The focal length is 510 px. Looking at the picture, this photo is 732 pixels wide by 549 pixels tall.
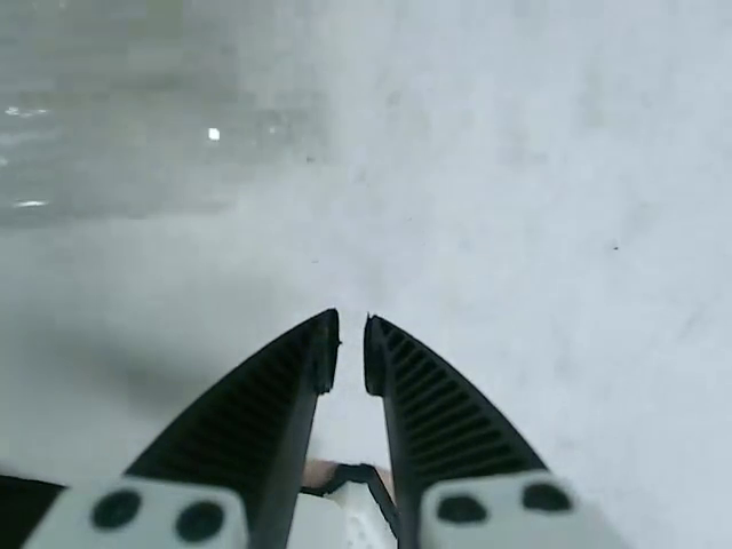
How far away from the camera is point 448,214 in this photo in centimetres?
17.3

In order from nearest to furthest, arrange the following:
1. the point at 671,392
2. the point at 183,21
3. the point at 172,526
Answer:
the point at 172,526 → the point at 183,21 → the point at 671,392

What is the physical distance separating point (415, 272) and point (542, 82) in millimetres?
73

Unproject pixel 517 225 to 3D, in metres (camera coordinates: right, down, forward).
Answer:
(0.048, -0.017, 0.174)

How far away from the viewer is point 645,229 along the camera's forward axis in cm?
17.2

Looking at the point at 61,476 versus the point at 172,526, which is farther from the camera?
the point at 61,476

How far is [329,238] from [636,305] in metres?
0.112

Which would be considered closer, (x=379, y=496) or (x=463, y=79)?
(x=463, y=79)

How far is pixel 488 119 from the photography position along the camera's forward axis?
157 mm

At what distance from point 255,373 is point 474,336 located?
0.351ft

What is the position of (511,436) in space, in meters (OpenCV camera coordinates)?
(0.024, 0.029, 0.093)

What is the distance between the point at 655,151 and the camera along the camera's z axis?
0.159 m

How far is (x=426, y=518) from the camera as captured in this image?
7.6cm

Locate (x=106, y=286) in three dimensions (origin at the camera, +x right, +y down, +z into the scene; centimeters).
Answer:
(-10.1, 0.4, 19.4)

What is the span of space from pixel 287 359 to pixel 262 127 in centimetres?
8.1

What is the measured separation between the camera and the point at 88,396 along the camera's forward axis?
22.2 cm

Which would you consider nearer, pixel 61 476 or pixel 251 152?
pixel 251 152

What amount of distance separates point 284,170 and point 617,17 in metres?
0.107

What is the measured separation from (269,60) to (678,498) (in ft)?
0.817

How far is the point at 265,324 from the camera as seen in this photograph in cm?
19.9

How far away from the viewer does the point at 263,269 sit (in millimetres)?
187

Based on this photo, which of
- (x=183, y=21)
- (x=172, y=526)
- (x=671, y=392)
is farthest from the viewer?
(x=671, y=392)

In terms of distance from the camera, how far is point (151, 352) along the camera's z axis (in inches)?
8.23
